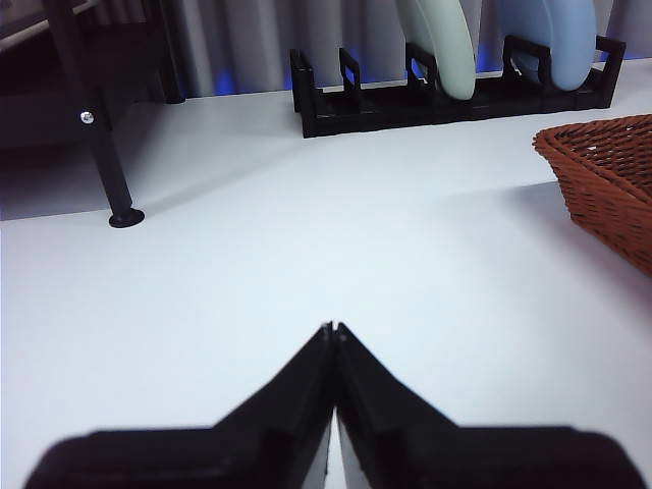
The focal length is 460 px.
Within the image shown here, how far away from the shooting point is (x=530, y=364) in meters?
0.258

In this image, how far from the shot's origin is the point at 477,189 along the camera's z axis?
0.432 metres

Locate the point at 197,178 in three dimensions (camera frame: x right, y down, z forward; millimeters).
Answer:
(-140, -68, 475)

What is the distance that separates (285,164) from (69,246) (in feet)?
0.725

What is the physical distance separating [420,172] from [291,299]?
22.4 centimetres

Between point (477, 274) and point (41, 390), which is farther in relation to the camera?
point (477, 274)

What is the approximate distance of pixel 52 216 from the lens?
421 millimetres

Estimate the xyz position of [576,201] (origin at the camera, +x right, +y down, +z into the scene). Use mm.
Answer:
(186, -34, 357)

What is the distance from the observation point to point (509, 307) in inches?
11.68

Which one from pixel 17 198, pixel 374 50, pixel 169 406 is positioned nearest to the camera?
pixel 169 406

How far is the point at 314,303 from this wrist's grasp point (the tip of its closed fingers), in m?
0.176

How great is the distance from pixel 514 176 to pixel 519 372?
0.825ft

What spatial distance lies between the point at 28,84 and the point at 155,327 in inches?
8.25

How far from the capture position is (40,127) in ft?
1.102

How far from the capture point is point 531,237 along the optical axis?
363mm

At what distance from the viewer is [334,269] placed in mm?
338

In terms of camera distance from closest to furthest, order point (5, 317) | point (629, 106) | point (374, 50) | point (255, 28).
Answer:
point (5, 317), point (629, 106), point (255, 28), point (374, 50)

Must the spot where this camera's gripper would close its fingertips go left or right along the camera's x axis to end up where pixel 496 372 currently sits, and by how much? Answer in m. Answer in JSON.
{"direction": "right", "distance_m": 0.089}

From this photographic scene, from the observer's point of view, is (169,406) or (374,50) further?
(374,50)

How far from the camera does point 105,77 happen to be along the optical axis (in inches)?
15.01

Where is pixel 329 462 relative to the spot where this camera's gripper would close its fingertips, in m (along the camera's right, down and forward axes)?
(-0.002, 0.074, 0.083)

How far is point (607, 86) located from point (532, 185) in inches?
10.57

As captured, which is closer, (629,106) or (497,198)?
(497,198)

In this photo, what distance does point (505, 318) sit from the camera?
289 millimetres

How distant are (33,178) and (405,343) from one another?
438 mm

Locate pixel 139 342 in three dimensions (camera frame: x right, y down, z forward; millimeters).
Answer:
(-118, 59, 283)

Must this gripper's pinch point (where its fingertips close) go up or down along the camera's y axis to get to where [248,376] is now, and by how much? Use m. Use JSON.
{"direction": "down", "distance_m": 0.046}
